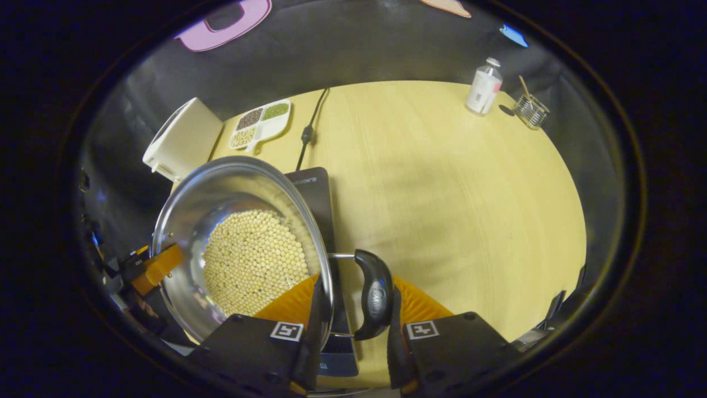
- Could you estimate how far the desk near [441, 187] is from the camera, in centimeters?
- 25.4 cm.
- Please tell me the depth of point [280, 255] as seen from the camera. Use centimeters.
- 18.5 cm.
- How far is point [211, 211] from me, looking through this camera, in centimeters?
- 19.2 cm.
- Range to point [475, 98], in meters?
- 0.274 m.
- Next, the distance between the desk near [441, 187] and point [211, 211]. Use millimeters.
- 335 mm.
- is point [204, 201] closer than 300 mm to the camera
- Yes.
